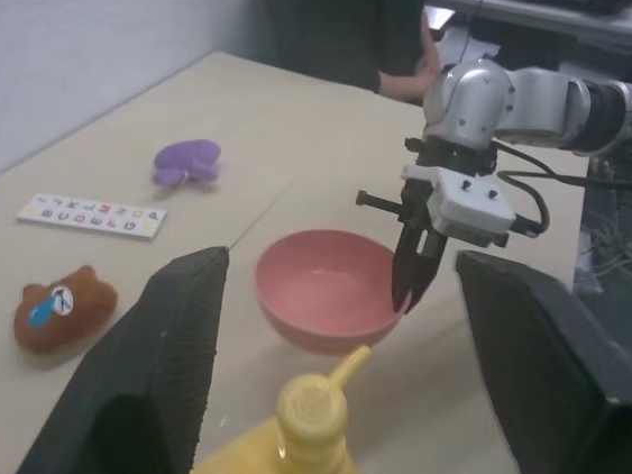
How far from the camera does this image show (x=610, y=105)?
361 millimetres

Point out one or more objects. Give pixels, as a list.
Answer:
- pump spout (353, 359)

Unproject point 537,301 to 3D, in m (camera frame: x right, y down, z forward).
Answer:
(0.036, 0.010, 0.071)

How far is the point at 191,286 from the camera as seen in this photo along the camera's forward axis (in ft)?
0.25

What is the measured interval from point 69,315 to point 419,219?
1.031ft

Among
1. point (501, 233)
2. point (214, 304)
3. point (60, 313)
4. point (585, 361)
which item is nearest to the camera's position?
point (585, 361)

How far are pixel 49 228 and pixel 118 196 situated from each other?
3.66 inches

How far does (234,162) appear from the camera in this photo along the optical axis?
0.67 meters

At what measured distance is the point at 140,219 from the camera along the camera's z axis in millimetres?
546

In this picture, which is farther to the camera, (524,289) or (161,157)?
(161,157)

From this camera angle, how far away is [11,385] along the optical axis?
15.23 inches

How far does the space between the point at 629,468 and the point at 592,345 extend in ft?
0.06

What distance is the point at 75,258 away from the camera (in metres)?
0.50

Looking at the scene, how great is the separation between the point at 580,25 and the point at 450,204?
1201 mm

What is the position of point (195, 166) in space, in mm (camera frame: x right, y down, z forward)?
(-161, -94, 593)

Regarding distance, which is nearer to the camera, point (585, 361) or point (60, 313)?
point (585, 361)

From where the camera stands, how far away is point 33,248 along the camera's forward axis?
51.3cm

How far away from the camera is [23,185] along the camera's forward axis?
1.972 feet
